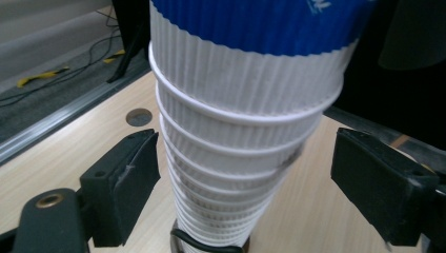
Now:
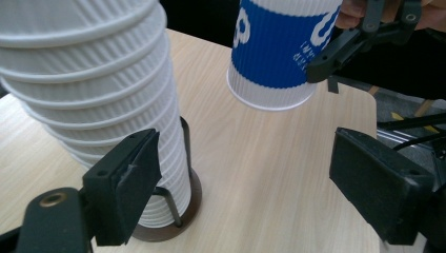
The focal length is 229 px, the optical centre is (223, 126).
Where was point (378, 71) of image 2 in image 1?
[410, 120]
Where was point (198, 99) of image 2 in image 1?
hidden
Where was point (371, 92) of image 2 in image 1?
[399, 141]
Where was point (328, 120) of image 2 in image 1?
hidden
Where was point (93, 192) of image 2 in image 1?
on the gripper
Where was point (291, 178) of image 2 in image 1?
[333, 236]
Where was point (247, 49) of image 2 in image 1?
hidden
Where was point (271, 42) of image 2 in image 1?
hidden
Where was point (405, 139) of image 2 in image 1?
hidden
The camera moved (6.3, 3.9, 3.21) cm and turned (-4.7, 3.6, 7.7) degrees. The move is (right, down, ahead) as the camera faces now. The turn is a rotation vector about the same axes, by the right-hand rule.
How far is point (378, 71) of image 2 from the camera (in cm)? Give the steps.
Same point in image 1: (410, 120)
Lens distortion: small
With the camera's turn undone = (410, 120) rotated by (4.7, -3.6, -7.7) degrees = (385, 79)
Shift in y = 79 - 71 = 8 px, too small to triangulate
Depth ~ 121.6 cm
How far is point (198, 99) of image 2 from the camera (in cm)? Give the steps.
Same point in image 1: hidden, so can't triangulate
Depth ~ 40.9 cm
